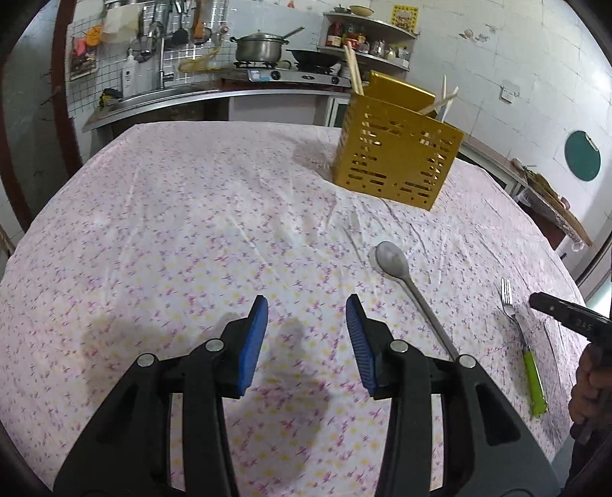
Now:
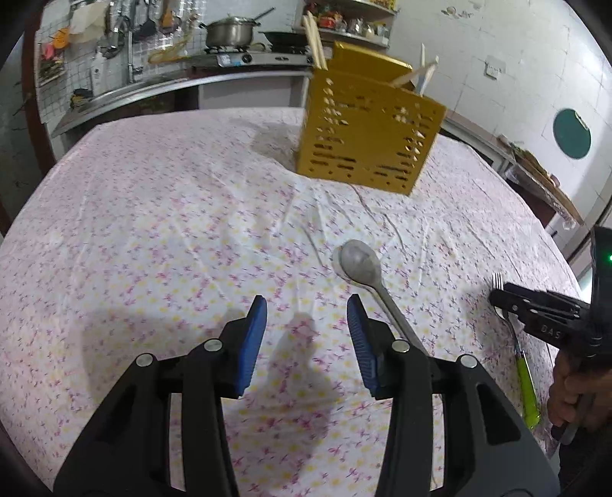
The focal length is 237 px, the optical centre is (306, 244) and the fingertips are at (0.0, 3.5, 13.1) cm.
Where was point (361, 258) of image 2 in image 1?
[392, 257]
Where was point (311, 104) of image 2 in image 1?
[351, 126]
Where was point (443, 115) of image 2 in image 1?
[461, 140]
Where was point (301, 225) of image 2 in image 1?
[343, 227]
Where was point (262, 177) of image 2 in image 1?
[307, 185]
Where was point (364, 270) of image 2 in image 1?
[394, 266]
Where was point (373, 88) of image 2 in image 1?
[403, 114]
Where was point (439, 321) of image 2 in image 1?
[456, 313]
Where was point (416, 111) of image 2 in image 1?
[438, 136]
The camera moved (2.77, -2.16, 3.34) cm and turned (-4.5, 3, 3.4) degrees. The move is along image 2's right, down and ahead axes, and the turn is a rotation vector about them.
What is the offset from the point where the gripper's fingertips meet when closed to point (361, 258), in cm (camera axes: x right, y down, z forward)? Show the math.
Match in image 1: (392, 257)
Lens distortion: small
With the camera's turn undone = (392, 257) rotated by (4.5, -3, -3.4) degrees = (378, 234)
Parallax in y = 234 - 258 = -24 px
Pixels from centre = 234 - 244 = -10 px
Depth = (focal length * move down - pixels from centre * move ahead) / parallax = (237 * (-2.16) - (-10) * 3.34) / (-24) = (-511.92 - (-33.4)) / (-24) = -478.52 / (-24) = 19.9 cm
Right of the camera ≈ 4.8 cm
Down from the camera ≈ 1.3 cm
Offset = (right, down, depth) - fingertips = (4.8, 1.3, 19.9) - (0.0, 3.5, 13.1) = (4.8, -2.2, 6.8) cm
Is that point where the fingertips would close? no
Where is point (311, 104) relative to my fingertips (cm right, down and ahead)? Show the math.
Match in image 1: (351, 126)
Lens distortion: too large to triangulate
Depth by eye ≈ 20.6 cm
Right of the camera ≈ 0.5 cm
Down from the camera ≈ -13.9 cm
Offset = (right, down, depth) - fingertips = (0.5, -13.9, 20.6) - (0.0, 3.5, 13.1) = (0.5, -17.4, 7.5) cm
Is that point where the fingertips would close? no
